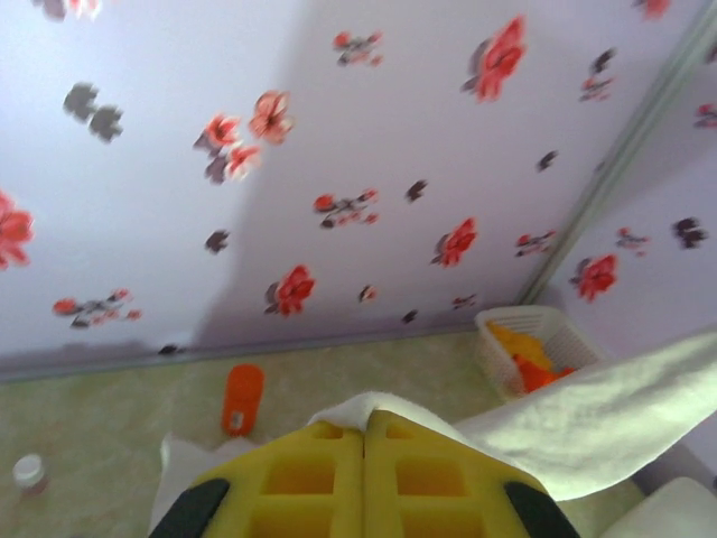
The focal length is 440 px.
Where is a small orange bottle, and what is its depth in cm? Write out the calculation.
Location: (242, 399)
Edge pixels: (222, 396), (260, 404)
Span in the image = sqrt((260 - 222)**2 + (404 - 396)**2) = 39 px
True span ~ 5.4 cm
Depth = focal length * true span / span in the image = 440 * 5.4 / 39 = 60.9 cm
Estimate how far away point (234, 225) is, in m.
0.656
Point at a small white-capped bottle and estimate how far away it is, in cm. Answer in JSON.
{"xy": [28, 473], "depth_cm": 50.5}
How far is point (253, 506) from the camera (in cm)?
5.8
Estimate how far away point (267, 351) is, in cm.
81.0
